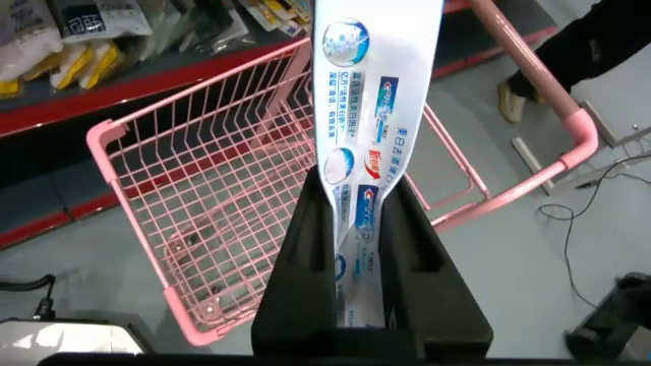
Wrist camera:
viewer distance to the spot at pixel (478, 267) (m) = 1.35
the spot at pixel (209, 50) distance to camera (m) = 0.79
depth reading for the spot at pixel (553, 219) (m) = 1.55
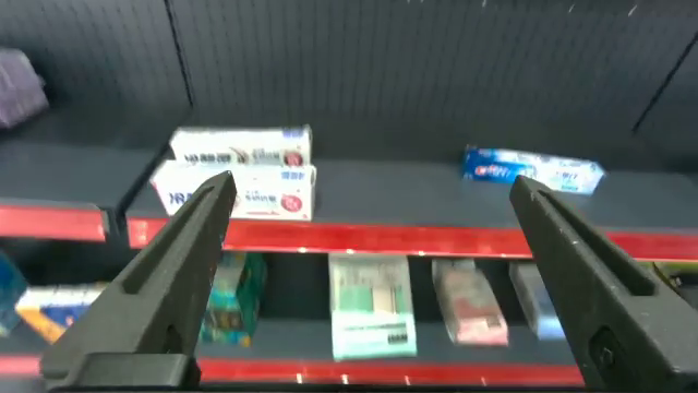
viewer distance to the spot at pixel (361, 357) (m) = 0.76
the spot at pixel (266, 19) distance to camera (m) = 0.60
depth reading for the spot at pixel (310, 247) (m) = 0.48
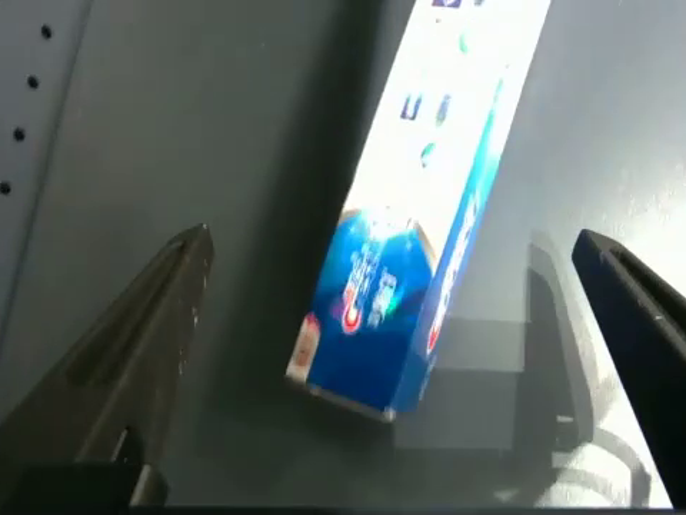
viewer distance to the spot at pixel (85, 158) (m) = 0.21
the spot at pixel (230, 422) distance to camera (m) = 0.17
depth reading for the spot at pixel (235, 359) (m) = 0.18
